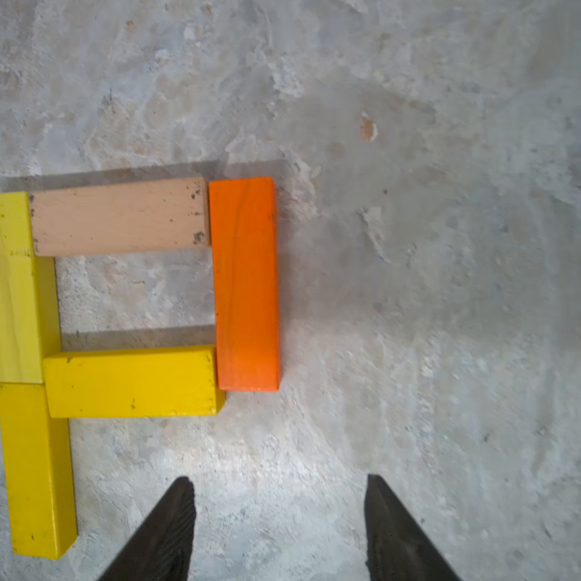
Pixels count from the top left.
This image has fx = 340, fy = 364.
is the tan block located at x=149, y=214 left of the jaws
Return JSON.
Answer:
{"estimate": true}
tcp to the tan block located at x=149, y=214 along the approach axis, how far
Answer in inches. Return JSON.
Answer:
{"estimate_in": 3.7}
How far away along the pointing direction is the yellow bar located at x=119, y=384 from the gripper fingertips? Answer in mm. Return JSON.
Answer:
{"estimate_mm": 70}
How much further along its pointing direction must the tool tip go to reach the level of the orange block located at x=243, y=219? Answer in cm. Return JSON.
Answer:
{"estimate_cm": 8.7}
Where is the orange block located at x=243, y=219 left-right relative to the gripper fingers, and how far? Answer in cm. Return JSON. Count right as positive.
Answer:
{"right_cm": -1.5}
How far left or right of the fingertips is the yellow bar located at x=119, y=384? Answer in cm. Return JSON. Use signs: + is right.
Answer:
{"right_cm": -7.8}
